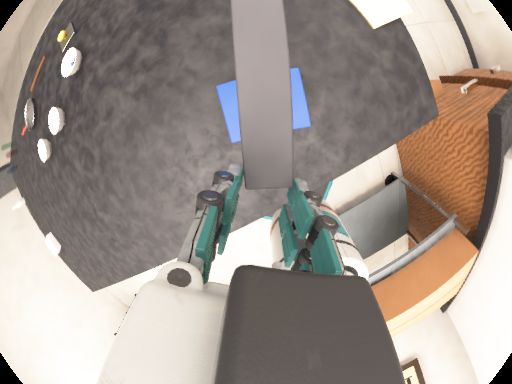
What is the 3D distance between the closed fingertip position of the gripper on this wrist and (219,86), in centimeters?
26.8

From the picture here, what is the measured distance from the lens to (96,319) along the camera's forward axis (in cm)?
169.6

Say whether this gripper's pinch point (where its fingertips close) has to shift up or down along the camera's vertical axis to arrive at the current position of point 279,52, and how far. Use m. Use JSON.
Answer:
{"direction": "up", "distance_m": 0.111}

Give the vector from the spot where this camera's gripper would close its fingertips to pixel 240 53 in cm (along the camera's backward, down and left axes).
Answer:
(4.6, -11.0, 1.6)

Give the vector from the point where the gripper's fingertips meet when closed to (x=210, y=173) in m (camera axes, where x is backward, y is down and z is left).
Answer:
(-0.289, -0.057, 0.118)

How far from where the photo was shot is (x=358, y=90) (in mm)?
334

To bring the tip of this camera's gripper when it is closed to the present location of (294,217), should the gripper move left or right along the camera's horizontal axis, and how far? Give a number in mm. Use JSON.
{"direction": "right", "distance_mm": 22}

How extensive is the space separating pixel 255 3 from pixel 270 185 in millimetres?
150

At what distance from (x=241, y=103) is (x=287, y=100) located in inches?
1.31

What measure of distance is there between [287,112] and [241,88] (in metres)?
0.038

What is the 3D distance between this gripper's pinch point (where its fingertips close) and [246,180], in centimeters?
2.5

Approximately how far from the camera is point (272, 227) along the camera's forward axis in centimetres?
67.6

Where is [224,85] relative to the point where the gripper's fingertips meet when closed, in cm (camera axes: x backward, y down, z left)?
(-14.8, -21.1, 6.4)

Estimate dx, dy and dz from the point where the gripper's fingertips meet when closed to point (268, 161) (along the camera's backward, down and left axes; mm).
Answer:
(11, -35, -4)

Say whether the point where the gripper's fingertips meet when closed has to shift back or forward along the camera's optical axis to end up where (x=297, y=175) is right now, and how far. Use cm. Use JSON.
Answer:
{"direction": "forward", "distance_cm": 28.4}

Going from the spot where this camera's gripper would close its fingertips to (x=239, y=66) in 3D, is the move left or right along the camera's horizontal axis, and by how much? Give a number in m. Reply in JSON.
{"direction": "left", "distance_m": 0.017}

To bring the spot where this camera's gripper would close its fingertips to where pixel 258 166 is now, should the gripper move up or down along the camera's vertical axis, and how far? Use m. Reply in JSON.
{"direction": "up", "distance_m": 0.031}

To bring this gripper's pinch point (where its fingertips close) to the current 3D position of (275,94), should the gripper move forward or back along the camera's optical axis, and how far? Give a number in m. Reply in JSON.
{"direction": "back", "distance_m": 0.033}

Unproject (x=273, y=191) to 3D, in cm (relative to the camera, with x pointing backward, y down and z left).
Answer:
(-45.4, -0.1, -4.4)

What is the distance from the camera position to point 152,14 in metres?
0.250
